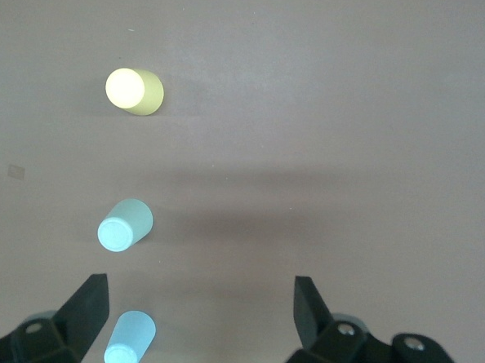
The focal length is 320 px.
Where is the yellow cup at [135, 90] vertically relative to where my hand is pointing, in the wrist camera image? Move 5.4 in up.
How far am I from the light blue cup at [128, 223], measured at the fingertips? Roughly 13.9 in.
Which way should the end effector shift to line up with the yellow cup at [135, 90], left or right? Pretty sure it's left.
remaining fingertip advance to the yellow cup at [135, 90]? About 12.0 in, forward only.
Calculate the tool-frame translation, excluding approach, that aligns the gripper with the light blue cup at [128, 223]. The gripper should go 5.4 in left and 2.5 in down.
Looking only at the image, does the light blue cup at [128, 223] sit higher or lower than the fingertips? In the image, the light blue cup at [128, 223] appears higher than the fingertips.
